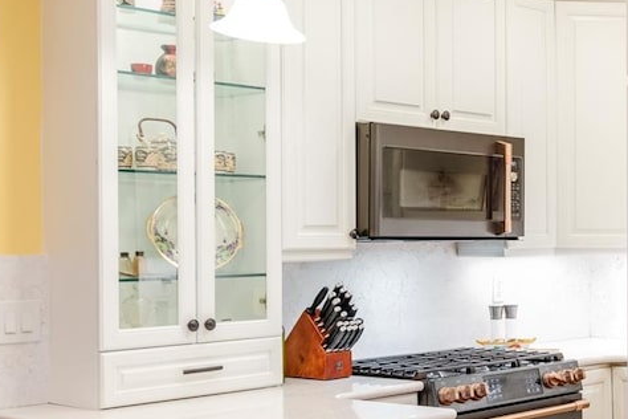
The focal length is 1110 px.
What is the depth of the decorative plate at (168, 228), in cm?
324.0
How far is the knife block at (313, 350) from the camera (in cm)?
370.1
